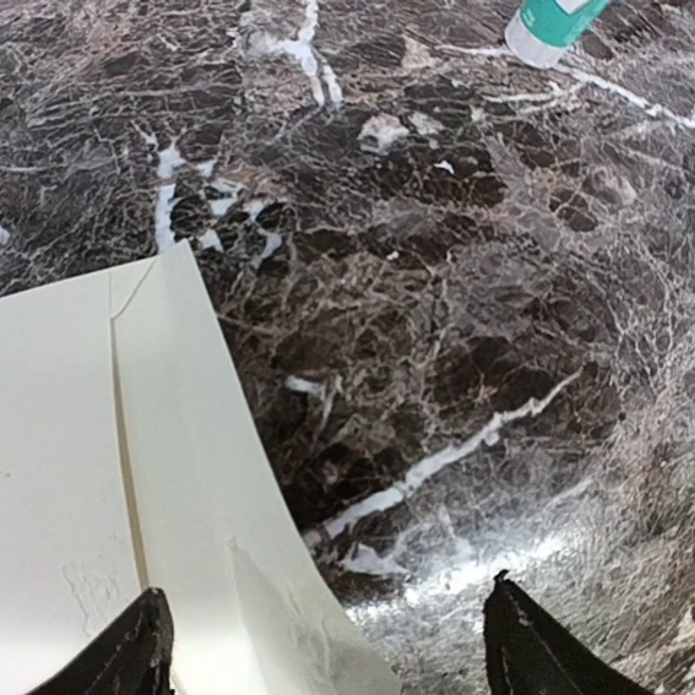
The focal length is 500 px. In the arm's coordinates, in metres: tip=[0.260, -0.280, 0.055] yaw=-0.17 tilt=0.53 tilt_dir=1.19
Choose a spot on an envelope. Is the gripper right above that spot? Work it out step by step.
Envelope: pixel (81, 466)
Where the gripper would land: (312, 555)
Gap right in the image ≈ -0.066 m
Gap up in the image ≈ 0.025 m
Image right, in the arm's axes = (cos(yaw), sin(yaw)) = (cos(-0.17), sin(-0.17)) = (0.986, -0.169)
Image up, in the arm's axes = (-sin(yaw), cos(yaw)) = (0.169, 0.986)
Move = gap right · image right + gap up · image up = -0.066 · (0.986, -0.169) + 0.025 · (0.169, 0.986) = (-0.061, 0.036) m
New position = tip + move = (0.260, -0.280) + (-0.061, 0.036) = (0.199, -0.244) m
Distance to move = √((-0.061)² + 0.036²) = 0.071 m
Lined up (within 0.02 m)? 0.071 ≥ 0.02, so no
